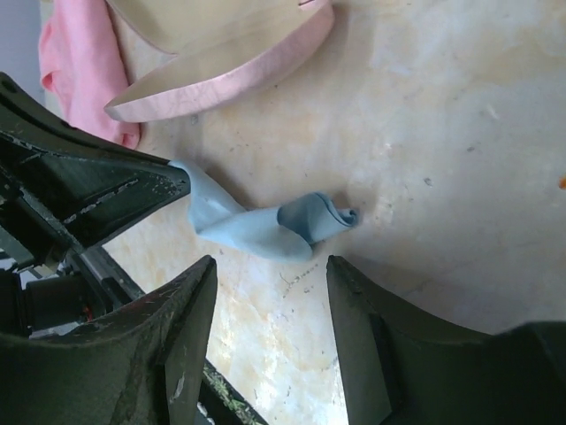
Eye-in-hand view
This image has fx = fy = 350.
**Question:** Tell me how far into the scene the surface at <383, 106> sits, measured from the camera. (Unit: m) Return JSON.
**Answer:** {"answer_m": 0.130}

**Question:** i need the depth for the surface at <422, 89>
(Unit: m) Return JSON.
**Answer:** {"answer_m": 0.118}

**Question:** Order the surface at <103, 204> and the surface at <306, 263> by distance to the camera: which is closest? Return JSON.
**Answer:** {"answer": "surface at <306, 263>"}

**Question:** If you stretched a string from the surface at <65, 253> straight to the surface at <383, 106>, how long would it be? (Unit: m) Return JSON.
**Answer:** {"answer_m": 0.195}

**Question:** Which one's further back, the surface at <28, 225> or the surface at <563, 213>? Return JSON.
**Answer:** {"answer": "surface at <28, 225>"}

**Question:** What's the camera depth reading for the surface at <65, 253>? (Unit: m) Return JSON.
**Answer:** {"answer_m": 0.206}

**Question:** Estimate the true distance between the surface at <28, 225> and the surface at <563, 213>. (Unit: m) Return JSON.
**Answer:** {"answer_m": 0.239}

**Question:** Please compute the straight-line distance between the surface at <103, 204> and the surface at <306, 263>. (Unit: m) Return JSON.
**Answer:** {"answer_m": 0.131}

